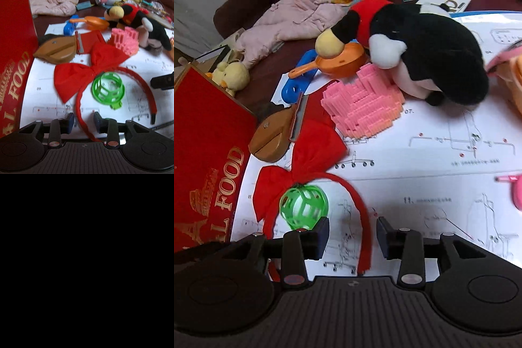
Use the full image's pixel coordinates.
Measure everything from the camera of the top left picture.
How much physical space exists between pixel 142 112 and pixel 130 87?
5.7cm

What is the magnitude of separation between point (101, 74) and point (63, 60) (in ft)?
0.30

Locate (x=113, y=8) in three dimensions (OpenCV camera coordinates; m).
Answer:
(0.070, -0.204, 0.193)

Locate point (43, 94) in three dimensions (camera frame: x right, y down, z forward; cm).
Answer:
(-8.8, 1.6, 19.0)

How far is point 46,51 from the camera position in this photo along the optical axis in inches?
8.64

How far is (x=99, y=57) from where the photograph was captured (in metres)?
0.21

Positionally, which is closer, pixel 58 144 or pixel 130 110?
pixel 58 144

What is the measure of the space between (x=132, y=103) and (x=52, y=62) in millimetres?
198

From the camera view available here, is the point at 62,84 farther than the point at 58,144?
Yes

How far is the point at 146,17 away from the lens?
194 mm

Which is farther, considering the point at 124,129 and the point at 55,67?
the point at 55,67

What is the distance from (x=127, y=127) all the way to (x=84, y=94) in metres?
0.12

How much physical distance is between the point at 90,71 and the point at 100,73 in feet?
0.07

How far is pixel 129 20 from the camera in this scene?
0.736 ft

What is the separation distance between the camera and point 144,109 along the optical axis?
172mm

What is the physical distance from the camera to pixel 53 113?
0.562 feet

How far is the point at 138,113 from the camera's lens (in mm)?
168

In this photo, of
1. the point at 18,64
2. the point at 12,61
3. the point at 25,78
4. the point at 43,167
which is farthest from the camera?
the point at 25,78

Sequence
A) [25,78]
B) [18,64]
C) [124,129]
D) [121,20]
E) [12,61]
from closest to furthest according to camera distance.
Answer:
1. [124,129]
2. [12,61]
3. [18,64]
4. [25,78]
5. [121,20]

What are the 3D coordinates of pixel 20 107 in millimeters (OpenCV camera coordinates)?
(-139, 41, 172)

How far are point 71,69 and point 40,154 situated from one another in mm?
168

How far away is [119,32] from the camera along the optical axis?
0.674 ft

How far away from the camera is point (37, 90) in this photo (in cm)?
19.3
